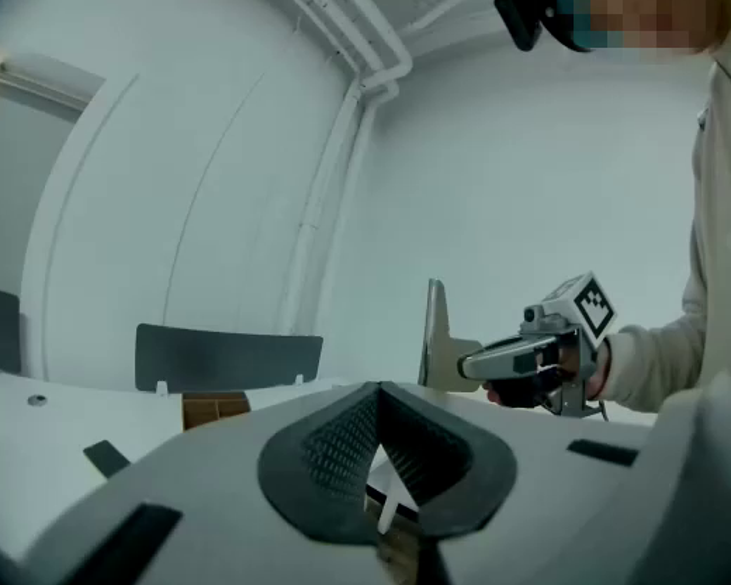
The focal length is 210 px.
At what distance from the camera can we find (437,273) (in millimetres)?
1071

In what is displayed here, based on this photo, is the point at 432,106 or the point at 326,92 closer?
the point at 326,92

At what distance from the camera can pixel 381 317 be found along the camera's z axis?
3.904ft

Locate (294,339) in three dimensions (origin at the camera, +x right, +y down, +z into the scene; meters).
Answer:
(-0.336, 0.223, 0.973)

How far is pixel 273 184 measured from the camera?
0.929 metres

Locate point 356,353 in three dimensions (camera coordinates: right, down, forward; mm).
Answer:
(-56, 363, 1234)

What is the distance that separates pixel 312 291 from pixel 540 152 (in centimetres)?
153.5

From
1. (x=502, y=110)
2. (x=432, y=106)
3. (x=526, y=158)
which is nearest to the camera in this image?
(x=526, y=158)

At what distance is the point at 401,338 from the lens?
3.674ft

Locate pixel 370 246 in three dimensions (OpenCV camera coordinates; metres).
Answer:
(0.029, -0.283, 1.290)

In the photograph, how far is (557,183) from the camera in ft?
2.575

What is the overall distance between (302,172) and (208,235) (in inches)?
23.58

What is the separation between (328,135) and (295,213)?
22.69 inches

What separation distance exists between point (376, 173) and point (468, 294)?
1039mm

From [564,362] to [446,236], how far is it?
100.3 centimetres

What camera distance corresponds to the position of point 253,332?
946 mm

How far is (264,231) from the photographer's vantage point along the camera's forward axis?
938mm

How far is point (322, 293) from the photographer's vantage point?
3.822ft

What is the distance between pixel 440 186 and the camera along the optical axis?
1123 mm

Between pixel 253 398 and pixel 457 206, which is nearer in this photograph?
pixel 253 398

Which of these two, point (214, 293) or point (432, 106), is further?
point (432, 106)

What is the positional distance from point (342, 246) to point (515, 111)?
57.65 inches

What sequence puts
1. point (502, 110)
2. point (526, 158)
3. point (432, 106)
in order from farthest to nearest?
1. point (432, 106)
2. point (502, 110)
3. point (526, 158)
